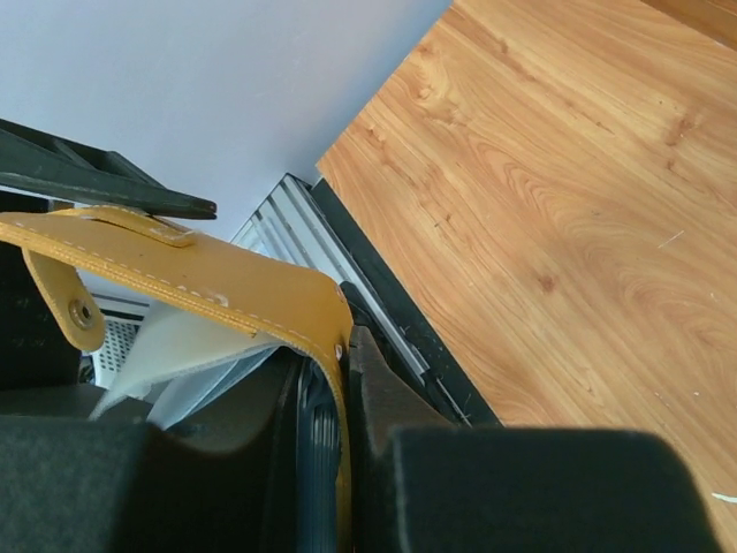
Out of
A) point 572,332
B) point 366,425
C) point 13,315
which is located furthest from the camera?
point 572,332

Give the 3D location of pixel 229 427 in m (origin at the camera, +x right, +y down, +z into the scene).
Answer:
(-0.021, 0.023, 0.073)

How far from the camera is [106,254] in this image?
0.11m

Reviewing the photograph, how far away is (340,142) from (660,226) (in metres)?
0.40

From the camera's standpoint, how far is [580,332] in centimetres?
43.6

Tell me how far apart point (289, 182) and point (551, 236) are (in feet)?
1.25

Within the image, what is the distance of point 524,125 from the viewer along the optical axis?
1.679ft

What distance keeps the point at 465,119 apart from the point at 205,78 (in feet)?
0.98

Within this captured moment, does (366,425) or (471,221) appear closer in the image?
(366,425)

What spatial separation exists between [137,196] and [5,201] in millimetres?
73

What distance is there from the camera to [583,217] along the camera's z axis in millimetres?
457

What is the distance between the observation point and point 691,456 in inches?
14.65

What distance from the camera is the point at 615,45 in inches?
18.71

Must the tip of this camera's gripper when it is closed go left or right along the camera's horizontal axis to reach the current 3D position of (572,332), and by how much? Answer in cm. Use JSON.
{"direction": "right", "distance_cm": 19.0}

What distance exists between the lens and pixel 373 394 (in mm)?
91

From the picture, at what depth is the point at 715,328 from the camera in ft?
1.25

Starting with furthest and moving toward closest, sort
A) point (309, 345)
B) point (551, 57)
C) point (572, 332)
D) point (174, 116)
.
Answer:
1. point (174, 116)
2. point (551, 57)
3. point (572, 332)
4. point (309, 345)

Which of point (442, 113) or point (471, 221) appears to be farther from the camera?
point (442, 113)

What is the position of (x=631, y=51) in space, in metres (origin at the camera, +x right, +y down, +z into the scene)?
(0.246, -0.210, 0.465)

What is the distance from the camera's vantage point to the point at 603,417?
1.350 ft

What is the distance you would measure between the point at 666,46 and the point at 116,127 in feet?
1.84

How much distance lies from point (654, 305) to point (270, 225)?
490mm

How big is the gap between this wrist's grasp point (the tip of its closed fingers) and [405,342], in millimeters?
405

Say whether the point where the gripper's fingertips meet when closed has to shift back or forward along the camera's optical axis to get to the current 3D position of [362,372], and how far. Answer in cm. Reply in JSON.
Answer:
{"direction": "back", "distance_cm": 4.6}

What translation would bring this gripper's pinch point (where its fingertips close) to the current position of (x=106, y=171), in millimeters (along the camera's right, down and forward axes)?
(-75, -53, 9)

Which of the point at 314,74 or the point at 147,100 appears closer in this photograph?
the point at 147,100

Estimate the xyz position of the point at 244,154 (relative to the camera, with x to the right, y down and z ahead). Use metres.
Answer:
(-0.166, -0.162, 0.655)
